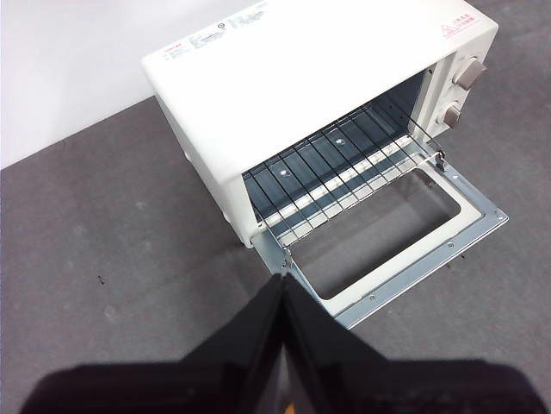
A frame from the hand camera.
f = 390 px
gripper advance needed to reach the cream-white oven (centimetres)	31
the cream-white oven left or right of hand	right
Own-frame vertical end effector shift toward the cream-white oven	up
